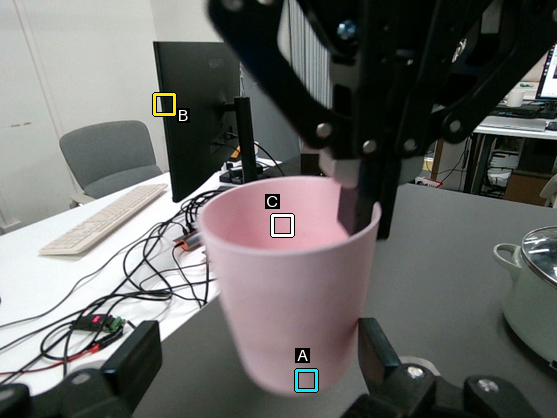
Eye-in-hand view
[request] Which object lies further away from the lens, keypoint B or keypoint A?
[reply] keypoint B
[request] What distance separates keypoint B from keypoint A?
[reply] 24.1 inches
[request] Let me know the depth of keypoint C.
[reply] 7.5 inches
